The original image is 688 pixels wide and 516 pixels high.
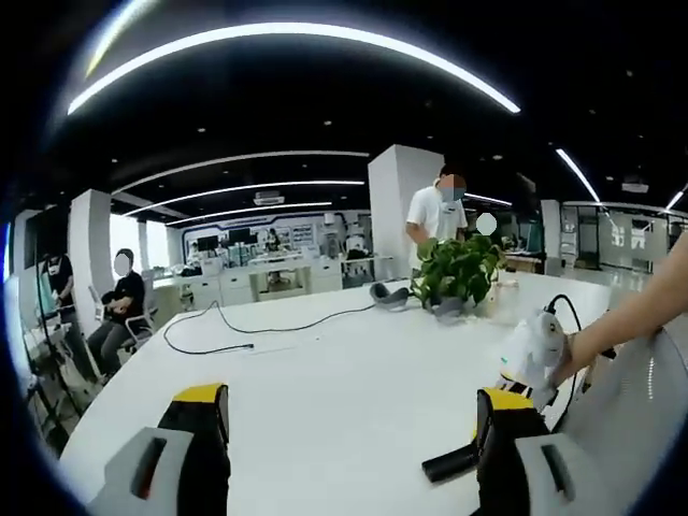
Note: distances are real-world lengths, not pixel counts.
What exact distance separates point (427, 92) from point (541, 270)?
6.635 feet

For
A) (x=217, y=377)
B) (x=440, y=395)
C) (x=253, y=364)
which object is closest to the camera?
(x=440, y=395)

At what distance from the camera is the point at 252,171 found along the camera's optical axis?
123.06 inches

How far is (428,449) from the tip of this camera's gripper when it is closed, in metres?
0.26

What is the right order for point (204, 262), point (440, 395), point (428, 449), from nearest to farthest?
point (428, 449) → point (440, 395) → point (204, 262)

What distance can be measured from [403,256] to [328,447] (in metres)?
2.74

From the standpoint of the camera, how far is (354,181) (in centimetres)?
413.1

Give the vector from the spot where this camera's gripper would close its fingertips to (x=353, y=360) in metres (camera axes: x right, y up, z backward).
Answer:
(-0.001, -0.152, -0.398)

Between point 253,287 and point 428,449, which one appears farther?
point 253,287

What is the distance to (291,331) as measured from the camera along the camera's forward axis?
2.338ft

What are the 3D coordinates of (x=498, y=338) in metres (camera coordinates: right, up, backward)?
(0.407, -0.174, -0.534)

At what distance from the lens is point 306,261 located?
2628 mm

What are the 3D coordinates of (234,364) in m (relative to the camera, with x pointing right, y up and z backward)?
(-0.311, -0.230, -0.500)

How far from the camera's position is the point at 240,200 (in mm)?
4089

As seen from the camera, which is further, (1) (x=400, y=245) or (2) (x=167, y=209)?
(2) (x=167, y=209)

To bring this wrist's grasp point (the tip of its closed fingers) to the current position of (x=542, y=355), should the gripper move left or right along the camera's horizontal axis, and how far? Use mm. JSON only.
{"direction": "right", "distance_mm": 174}

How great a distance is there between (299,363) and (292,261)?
7.249 ft

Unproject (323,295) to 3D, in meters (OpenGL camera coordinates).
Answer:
(-0.159, -0.094, -1.139)

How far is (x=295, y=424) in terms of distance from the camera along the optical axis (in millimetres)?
316

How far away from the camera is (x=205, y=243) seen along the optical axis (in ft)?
12.03

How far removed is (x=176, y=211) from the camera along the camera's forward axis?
358.9 centimetres

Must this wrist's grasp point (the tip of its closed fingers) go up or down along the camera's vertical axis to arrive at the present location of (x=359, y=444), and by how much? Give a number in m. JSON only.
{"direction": "down", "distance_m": 0.201}

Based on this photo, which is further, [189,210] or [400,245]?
[189,210]

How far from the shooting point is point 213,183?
3.13 meters

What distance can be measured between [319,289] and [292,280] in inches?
17.41

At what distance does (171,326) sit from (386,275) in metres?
2.68

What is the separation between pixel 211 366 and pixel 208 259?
2.30m
